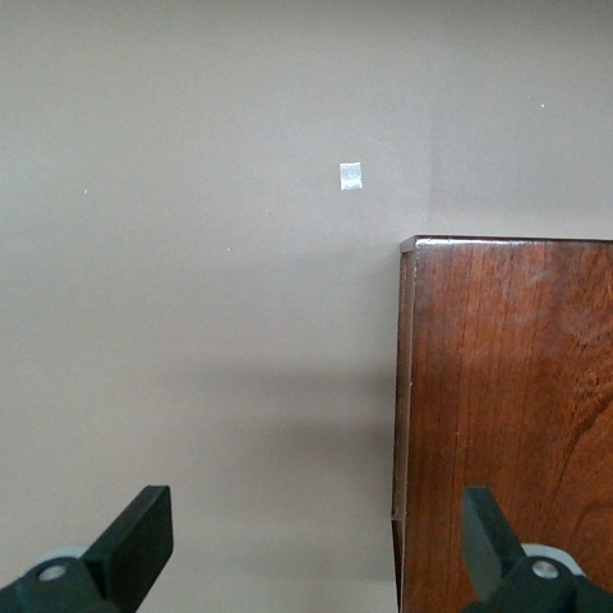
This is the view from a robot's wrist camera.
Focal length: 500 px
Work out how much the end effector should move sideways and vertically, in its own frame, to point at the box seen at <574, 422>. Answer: right by 18.2 cm; down by 4.0 cm
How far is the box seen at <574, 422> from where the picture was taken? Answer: 37.7 cm
